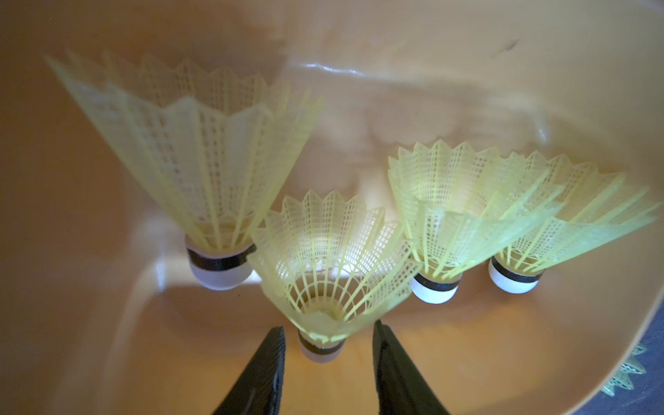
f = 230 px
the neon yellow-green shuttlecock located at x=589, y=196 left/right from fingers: right 5.4 inches
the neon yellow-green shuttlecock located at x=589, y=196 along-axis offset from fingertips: 1.9 inches
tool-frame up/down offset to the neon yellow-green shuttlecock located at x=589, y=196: up 1.5 inches
